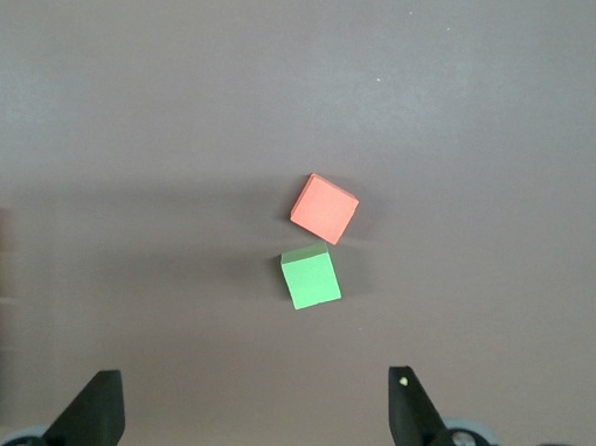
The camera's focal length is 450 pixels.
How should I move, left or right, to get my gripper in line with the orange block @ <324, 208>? Compared with the jaws, the orange block @ <324, 208> is off to the right.
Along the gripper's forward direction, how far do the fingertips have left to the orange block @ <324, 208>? The approach-axis offset between the TCP and the orange block @ <324, 208> is 14.6 in.
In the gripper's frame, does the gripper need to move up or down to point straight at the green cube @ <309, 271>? In the end effector's frame, the vertical direction toward the green cube @ <309, 271> is down.
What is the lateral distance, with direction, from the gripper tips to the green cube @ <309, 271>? The side-to-side move that centers the gripper on the green cube @ <309, 271> is 1.6 in right.
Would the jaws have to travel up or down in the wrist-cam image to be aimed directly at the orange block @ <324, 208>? As shown by the wrist cam, the gripper reaches the orange block @ <324, 208> in aim by moving up.
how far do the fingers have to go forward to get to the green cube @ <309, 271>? Along where the gripper points, the separation between its tips and the green cube @ <309, 271> is 14.7 in.
